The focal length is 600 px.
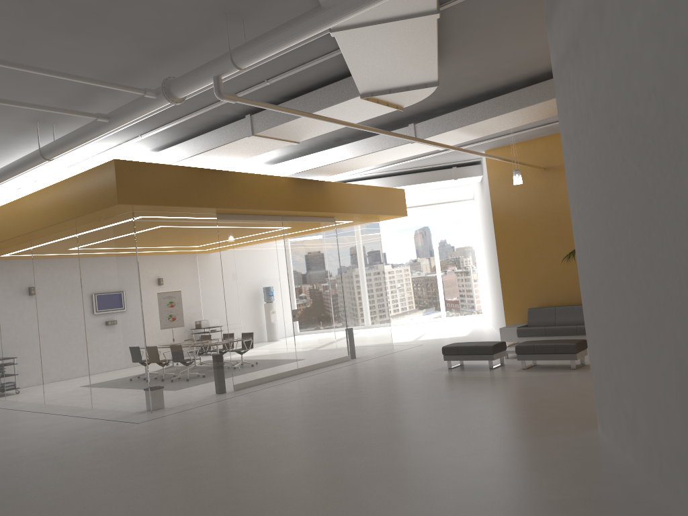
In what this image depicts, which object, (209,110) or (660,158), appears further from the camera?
(209,110)

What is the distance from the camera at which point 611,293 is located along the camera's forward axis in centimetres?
488

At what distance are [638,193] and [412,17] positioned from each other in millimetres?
2723

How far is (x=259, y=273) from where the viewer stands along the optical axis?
462 inches

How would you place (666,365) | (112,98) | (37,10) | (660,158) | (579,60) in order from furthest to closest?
(112,98) → (37,10) → (579,60) → (666,365) → (660,158)

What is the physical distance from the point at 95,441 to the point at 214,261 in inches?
154

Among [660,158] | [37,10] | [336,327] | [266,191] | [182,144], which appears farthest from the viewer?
[336,327]

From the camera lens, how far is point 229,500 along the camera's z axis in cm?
503

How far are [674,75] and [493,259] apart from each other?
12.1m

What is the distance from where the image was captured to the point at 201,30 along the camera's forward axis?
622 cm

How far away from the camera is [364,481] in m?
5.14

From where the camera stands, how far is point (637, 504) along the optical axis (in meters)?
4.04

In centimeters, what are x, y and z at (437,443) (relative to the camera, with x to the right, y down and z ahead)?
(94, 188, 604)

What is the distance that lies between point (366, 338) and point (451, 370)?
3.80 metres

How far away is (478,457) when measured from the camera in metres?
5.46

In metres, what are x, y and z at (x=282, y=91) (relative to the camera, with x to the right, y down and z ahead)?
(-0.86, -2.34, 8.35)

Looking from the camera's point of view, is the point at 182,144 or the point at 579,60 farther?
the point at 182,144

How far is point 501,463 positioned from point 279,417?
3.74 metres

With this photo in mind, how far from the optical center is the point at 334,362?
13.1m

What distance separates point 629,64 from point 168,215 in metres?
8.04

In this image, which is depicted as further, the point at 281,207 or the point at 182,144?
the point at 281,207

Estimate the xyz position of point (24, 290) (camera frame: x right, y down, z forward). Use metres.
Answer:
(-6.61, 0.67, 12.32)

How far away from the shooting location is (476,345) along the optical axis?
10.4 meters
